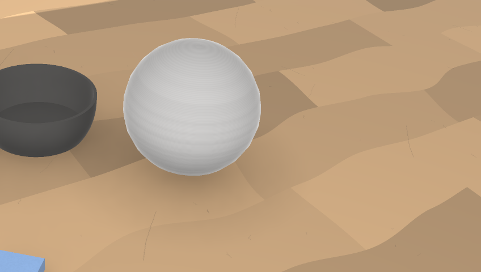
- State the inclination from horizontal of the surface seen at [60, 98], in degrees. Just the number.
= 68
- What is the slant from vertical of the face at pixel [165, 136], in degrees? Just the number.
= 1
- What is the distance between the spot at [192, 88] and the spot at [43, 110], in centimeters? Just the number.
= 11.0
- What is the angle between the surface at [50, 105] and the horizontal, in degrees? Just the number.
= 1
